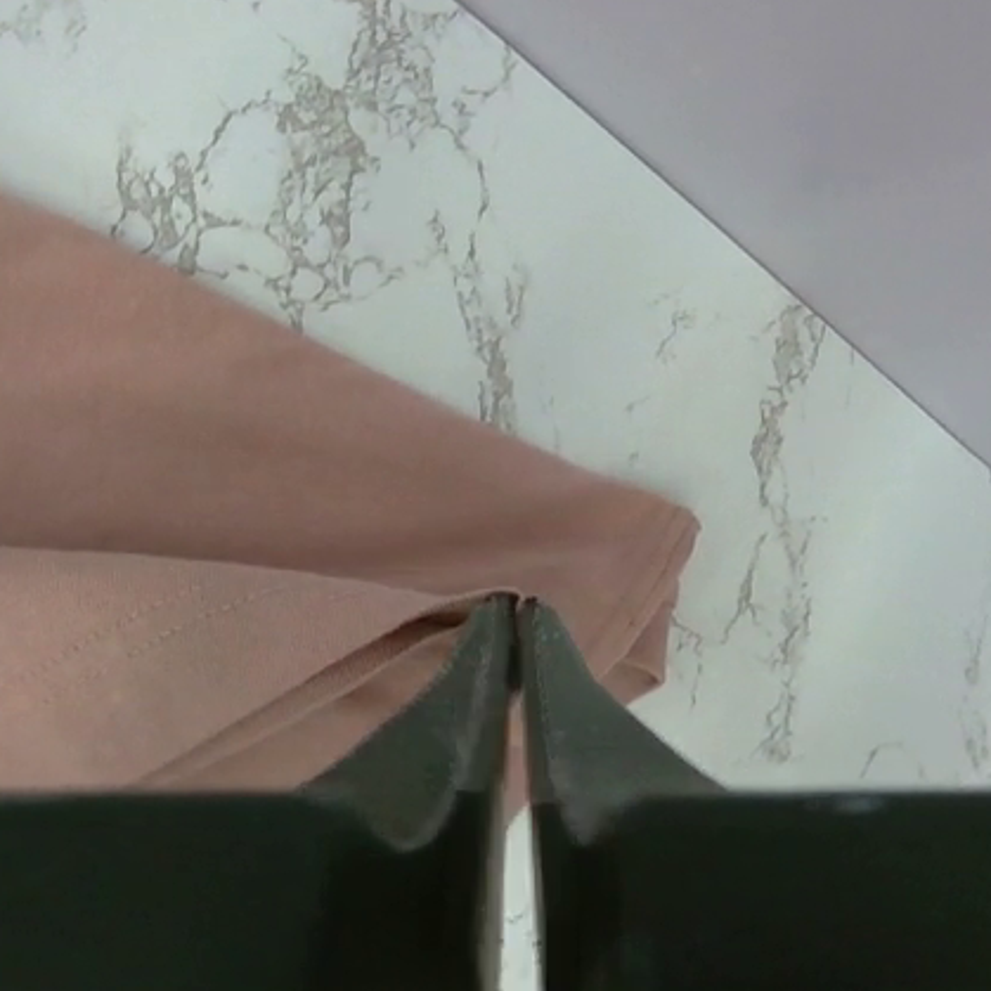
How far are the pincers' tips from the cloth at pixel (114,535) (centimetres)? Number only.
Answer: 13
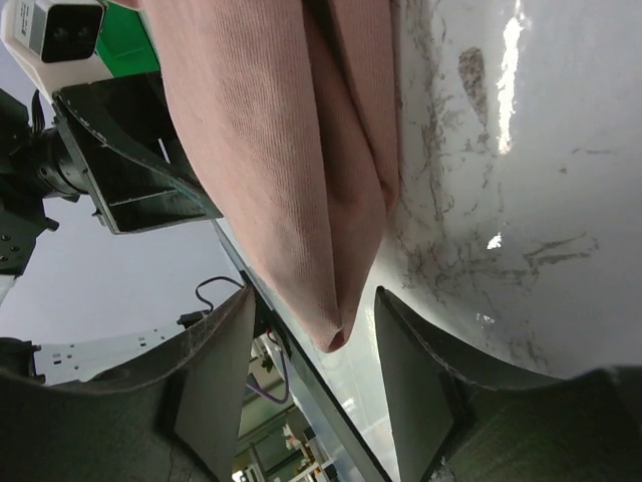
How far are the pincers' tips from the pink cloth at pixel (282,100) (centimetres)? Number only.
Answer: 8
